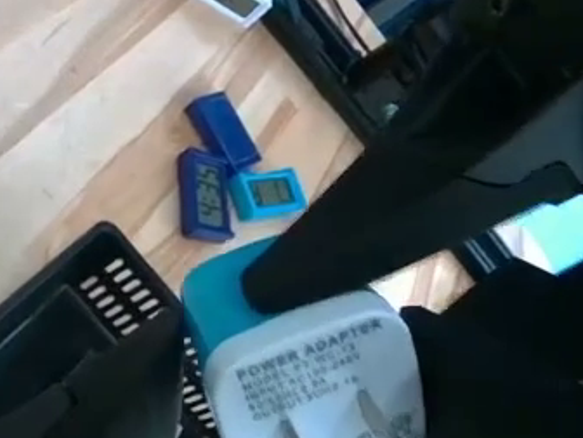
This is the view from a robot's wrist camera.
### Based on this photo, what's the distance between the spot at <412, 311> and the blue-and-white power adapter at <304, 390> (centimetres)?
3.0

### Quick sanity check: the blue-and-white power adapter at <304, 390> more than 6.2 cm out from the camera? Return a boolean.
true

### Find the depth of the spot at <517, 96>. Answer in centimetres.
10.6

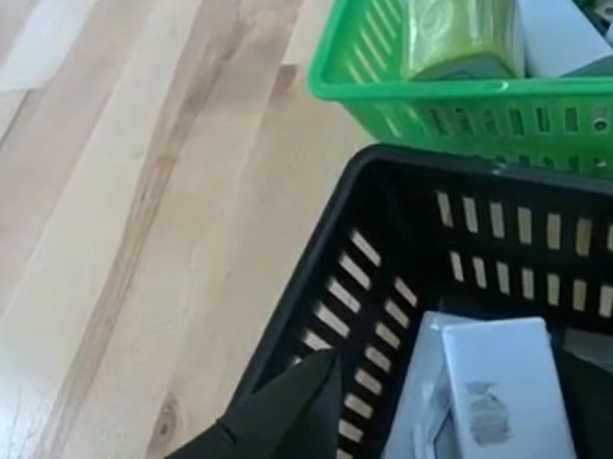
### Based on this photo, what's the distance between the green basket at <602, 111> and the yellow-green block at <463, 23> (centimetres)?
4.1

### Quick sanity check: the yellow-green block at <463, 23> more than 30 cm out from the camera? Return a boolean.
false

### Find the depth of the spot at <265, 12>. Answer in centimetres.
29.1

